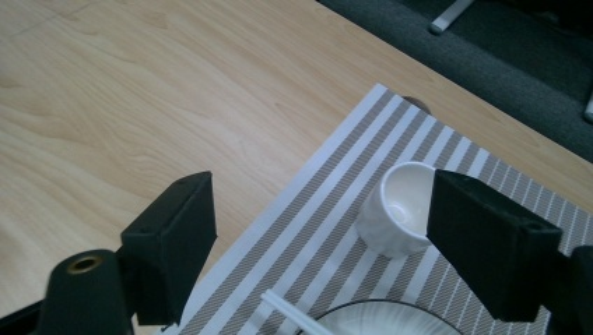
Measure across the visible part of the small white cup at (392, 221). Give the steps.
Real size ≈ 7.8 cm
Edges: (391, 257), (396, 165)
Size in pixels = √((396 - 391)² + (257 - 165)²) = 92 px
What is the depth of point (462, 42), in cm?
144.1
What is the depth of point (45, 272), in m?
0.231
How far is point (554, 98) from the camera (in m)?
1.335
